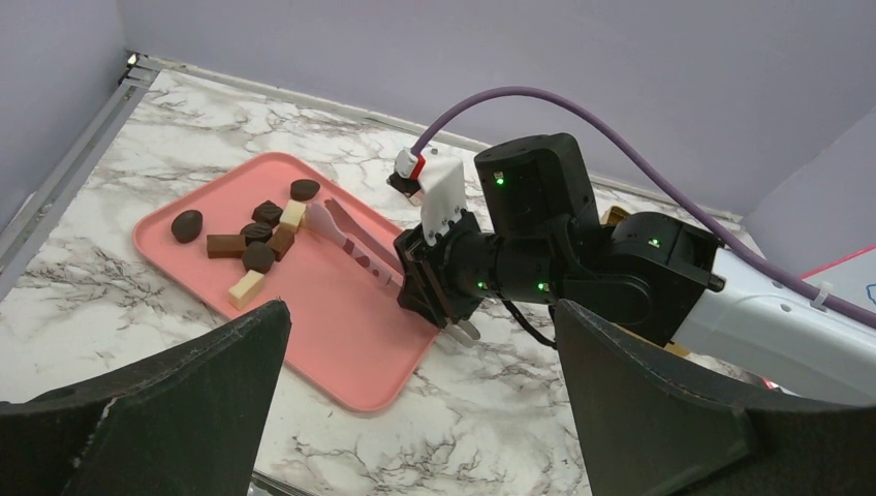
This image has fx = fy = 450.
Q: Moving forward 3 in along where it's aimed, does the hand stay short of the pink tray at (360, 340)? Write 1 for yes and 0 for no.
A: 1
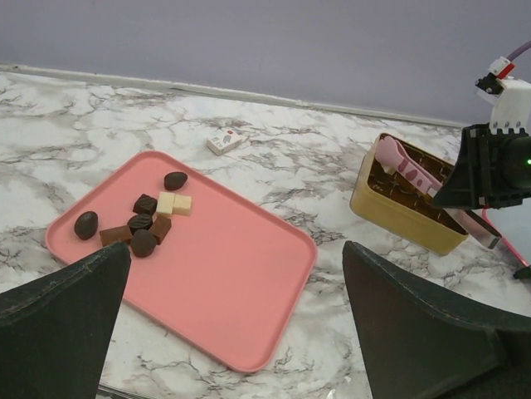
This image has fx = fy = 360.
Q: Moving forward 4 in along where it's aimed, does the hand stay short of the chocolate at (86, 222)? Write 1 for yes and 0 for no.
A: 1
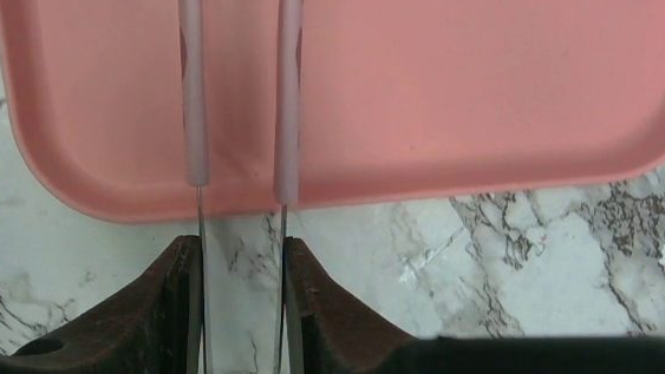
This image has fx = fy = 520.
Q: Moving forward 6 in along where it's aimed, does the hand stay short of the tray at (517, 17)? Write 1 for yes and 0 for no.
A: 0
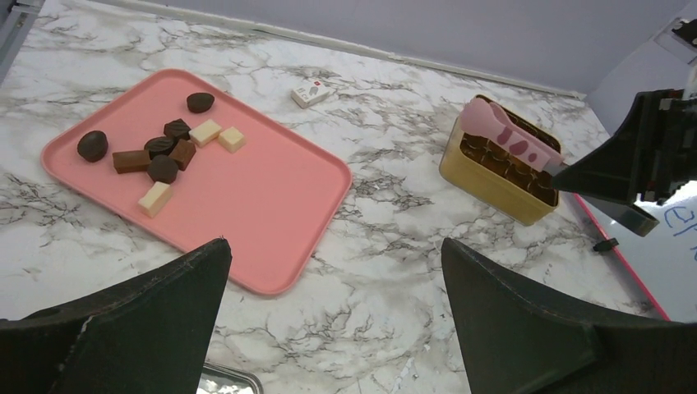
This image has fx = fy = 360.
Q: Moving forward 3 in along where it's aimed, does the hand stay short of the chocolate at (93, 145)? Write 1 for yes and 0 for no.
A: 1
